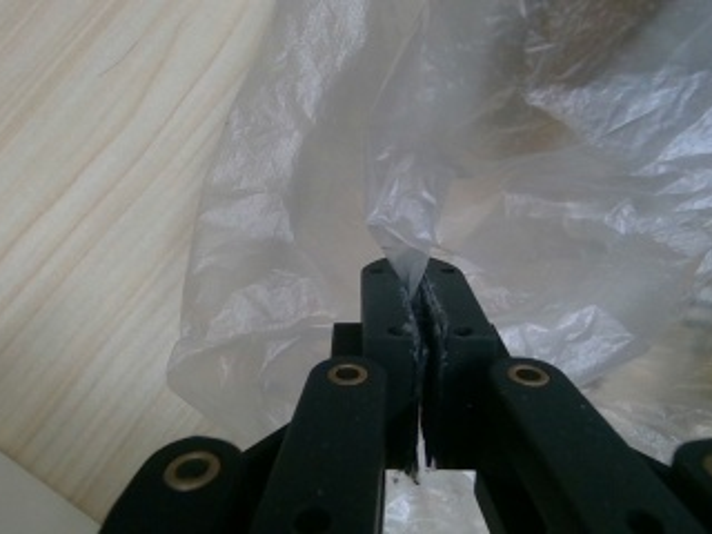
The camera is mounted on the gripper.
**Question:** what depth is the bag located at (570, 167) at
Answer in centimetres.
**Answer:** approx. 18.4 centimetres

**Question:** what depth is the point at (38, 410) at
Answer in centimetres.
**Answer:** approx. 17.1 centimetres

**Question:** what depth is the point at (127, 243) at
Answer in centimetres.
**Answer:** approx. 18.4 centimetres

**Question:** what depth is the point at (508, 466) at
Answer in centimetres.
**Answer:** approx. 6.7 centimetres

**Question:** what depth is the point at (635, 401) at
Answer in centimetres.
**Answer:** approx. 16.9 centimetres

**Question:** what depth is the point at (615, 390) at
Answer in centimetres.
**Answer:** approx. 16.9 centimetres

